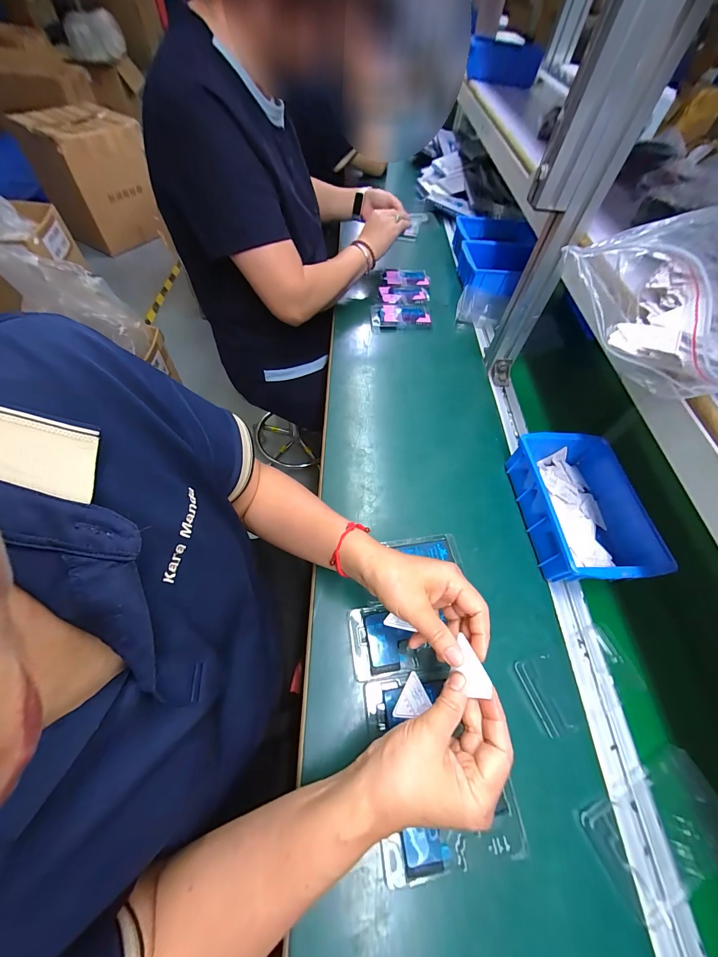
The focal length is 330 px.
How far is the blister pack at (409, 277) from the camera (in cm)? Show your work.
Edges: (382, 277), (430, 280)
True size ~ 11.1 cm
Size in the image = sqrt((430 - 382)**2 + (280 - 277)**2) = 48 px
Depth = focal length * true size / size in the image = 330 * 11.1 / 48 = 76.3 cm
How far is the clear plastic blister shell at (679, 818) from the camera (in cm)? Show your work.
Edges: (608, 874), (717, 795)
True size ~ 12.4 cm
Size in the image = sqrt((717 - 608)**2 + (874 - 795)**2) = 135 px
Depth = focal length * true size / size in the image = 330 * 12.4 / 135 = 30.3 cm
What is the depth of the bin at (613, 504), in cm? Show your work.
Edges: (522, 436), (676, 569)
True size ~ 27.7 cm
Size in the image = sqrt((676 - 522)**2 + (569 - 436)**2) = 203 px
Depth = focal length * true size / size in the image = 330 * 27.7 / 203 = 45.0 cm
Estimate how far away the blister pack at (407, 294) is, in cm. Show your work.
Edges: (378, 295), (429, 295)
True size ~ 11.2 cm
Size in the image = 429 - 378 = 51 px
Depth = focal length * true size / size in the image = 330 * 11.2 / 51 = 72.5 cm
